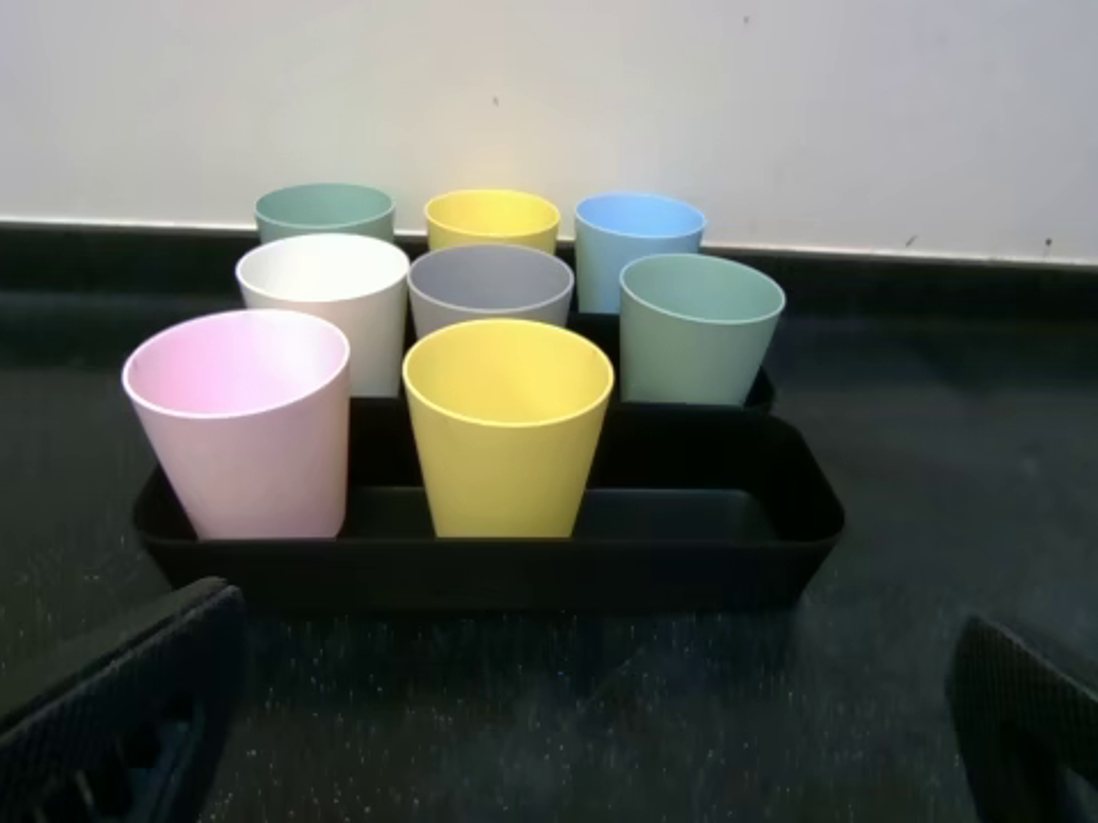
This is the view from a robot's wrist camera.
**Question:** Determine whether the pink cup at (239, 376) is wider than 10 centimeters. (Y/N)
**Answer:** N

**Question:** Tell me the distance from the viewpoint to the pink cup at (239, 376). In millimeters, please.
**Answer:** about 279 millimeters

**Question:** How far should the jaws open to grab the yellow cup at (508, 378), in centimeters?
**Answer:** about 6.2 centimeters

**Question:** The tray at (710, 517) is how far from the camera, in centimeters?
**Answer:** about 33.7 centimeters

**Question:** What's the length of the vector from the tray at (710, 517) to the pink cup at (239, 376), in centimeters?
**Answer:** about 20.7 centimeters

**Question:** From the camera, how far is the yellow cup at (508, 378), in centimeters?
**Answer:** about 29.4 centimeters

